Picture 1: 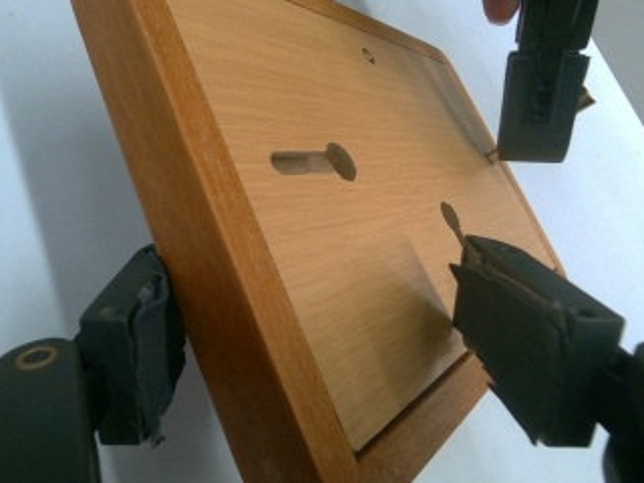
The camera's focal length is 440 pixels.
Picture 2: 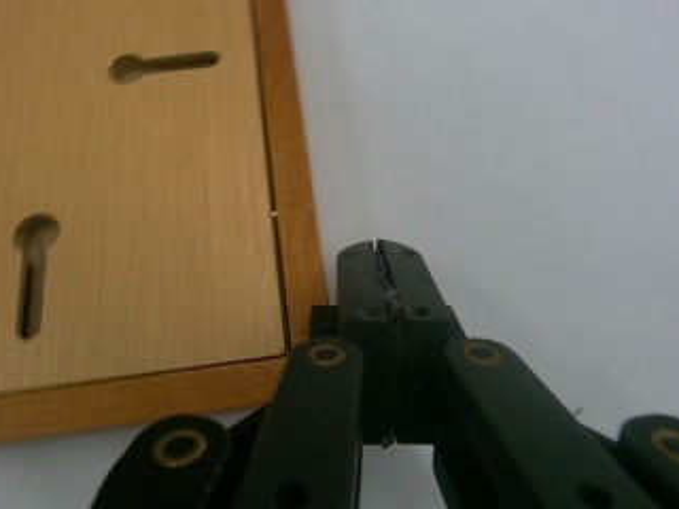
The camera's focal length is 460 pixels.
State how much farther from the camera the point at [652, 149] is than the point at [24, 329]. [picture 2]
38 millimeters
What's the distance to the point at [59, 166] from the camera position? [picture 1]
111 millimeters
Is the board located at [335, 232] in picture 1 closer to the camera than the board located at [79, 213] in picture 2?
yep
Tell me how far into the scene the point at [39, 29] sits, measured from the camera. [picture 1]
121 millimeters
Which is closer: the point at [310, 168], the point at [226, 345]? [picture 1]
the point at [226, 345]
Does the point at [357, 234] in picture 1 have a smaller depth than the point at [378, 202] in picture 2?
yep
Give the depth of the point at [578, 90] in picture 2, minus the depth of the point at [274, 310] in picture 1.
78 millimeters
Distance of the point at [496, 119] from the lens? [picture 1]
258 millimeters
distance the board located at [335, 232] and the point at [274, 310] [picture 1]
26 millimeters
